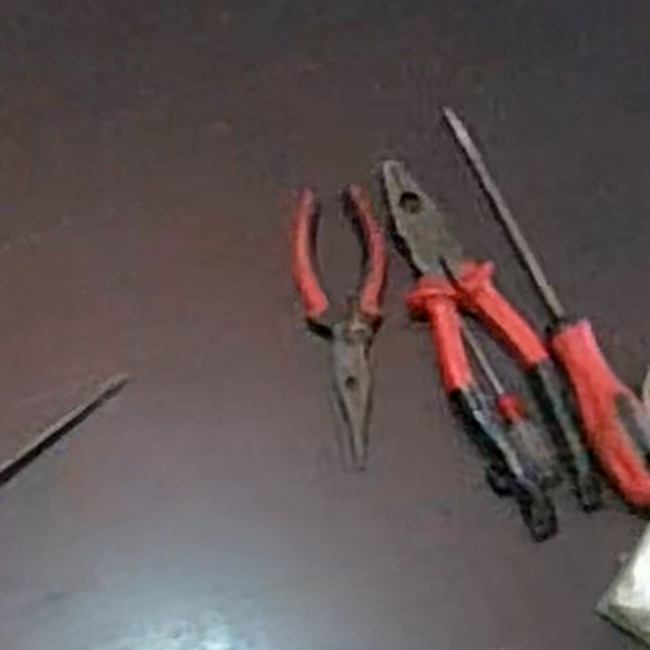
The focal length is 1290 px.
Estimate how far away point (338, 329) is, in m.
0.67
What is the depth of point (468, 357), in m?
0.66
